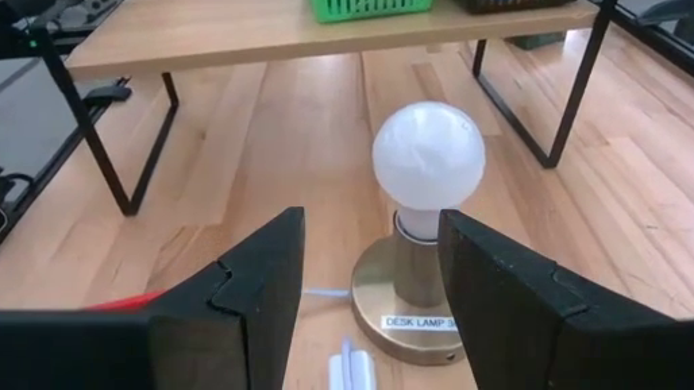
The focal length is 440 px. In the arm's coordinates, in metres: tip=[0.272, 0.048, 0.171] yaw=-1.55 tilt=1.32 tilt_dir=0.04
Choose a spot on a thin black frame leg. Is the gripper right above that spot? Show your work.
Thin black frame leg: at (547, 159)
Spot straight below the gripper: below the image
Offset right in the image: about 0.168 m
Offset up in the image: about 0.247 m
Image right, in the arm's axes = (cos(yaw), sin(yaw)) = (cos(-1.55), sin(-1.55)) = (0.021, -1.000)
Image up, in the arm's axes = (-sin(yaw), cos(yaw)) = (1.000, 0.021)
Move = offset right * image right + offset up * image up = 0.168 * (0.021, -1.000) + 0.247 * (1.000, 0.021) = (0.251, -0.163) m
Target = tip + move = (0.272, 0.048) + (0.251, -0.163) = (0.523, -0.115) m
Length of the move = sqrt(0.251^2 + (-0.163)^2) = 0.299 m
Lined up (within 0.02 m)? 0.299 >= 0.02, so no
